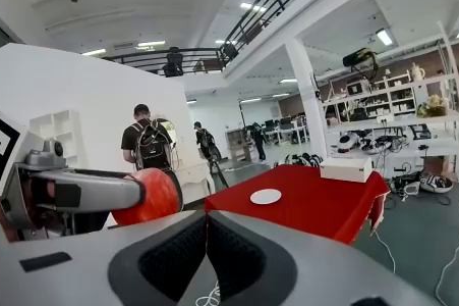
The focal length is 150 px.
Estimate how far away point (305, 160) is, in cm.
217.2
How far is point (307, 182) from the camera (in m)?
0.756
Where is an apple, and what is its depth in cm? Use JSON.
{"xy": [151, 196], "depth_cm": 15.5}
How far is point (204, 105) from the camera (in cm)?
541.7
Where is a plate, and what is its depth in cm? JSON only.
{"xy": [266, 198], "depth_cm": 72.3}
